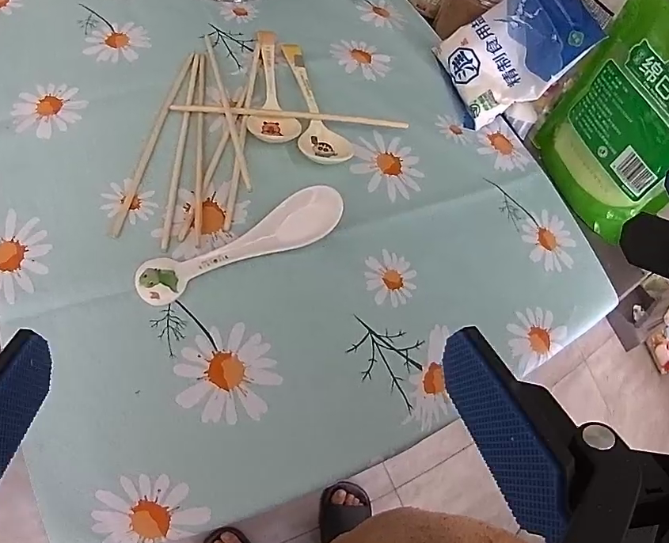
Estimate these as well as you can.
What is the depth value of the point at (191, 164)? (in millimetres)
It's about 337 mm away.
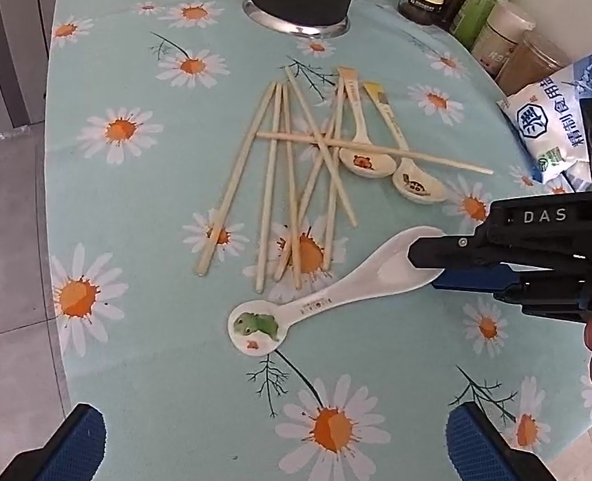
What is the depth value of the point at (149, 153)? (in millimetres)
It's about 282 mm away.
